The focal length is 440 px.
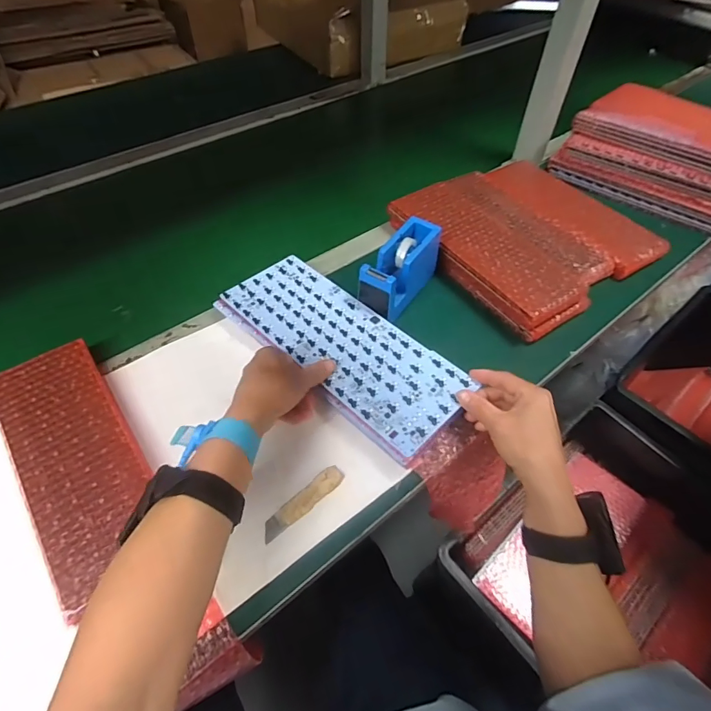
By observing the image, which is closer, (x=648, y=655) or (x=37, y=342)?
(x=648, y=655)

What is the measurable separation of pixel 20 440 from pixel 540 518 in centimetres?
49.9

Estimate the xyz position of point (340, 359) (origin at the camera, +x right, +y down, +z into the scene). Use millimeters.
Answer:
(-17, 4, 486)

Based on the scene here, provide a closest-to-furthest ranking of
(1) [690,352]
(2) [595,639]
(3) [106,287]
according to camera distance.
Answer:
(2) [595,639] < (3) [106,287] < (1) [690,352]

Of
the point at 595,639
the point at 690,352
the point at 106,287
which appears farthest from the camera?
the point at 690,352

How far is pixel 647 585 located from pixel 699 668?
11.0 centimetres

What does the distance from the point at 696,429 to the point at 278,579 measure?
1209 mm

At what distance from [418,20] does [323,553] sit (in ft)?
3.961

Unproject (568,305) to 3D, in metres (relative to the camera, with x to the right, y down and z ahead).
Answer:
(0.263, -0.062, 0.540)

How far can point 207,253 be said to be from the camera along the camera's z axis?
94.1cm

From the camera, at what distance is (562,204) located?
2.344 ft

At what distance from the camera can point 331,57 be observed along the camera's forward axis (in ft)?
3.279

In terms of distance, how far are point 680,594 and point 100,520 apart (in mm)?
793

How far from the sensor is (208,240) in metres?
0.939

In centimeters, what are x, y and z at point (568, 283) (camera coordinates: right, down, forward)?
(26.5, -9.0, 54.5)

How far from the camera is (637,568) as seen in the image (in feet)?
2.272

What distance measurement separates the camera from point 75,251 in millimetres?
786

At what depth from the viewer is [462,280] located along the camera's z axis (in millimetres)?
605

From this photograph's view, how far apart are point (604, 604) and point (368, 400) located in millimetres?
269

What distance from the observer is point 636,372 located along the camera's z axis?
1138 mm

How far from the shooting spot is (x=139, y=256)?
33.89 inches

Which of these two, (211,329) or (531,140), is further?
(531,140)
